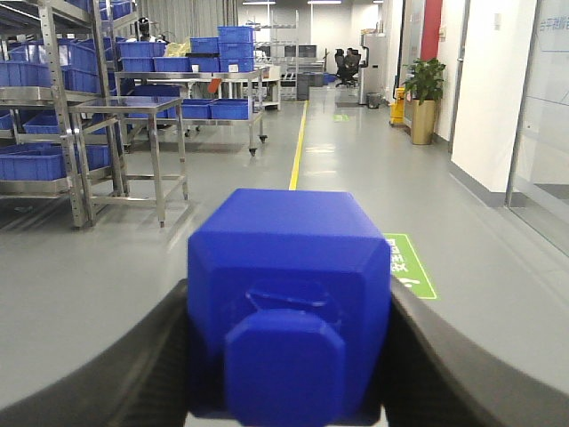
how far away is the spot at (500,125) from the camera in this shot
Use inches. 121.2 in
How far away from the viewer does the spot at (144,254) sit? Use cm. 246.9 cm
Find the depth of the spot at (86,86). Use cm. 301.1 cm
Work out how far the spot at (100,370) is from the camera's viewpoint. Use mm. 77 mm
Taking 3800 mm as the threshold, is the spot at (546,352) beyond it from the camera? no
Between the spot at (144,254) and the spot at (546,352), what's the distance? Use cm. 196.2 cm
